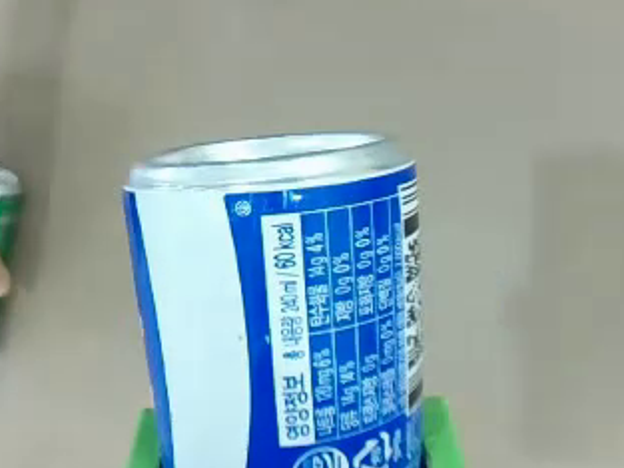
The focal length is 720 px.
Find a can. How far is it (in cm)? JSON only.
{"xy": [274, 245], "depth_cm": 9.5}
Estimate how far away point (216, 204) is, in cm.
9.5
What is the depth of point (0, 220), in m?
0.457
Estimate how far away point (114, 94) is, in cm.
43.1
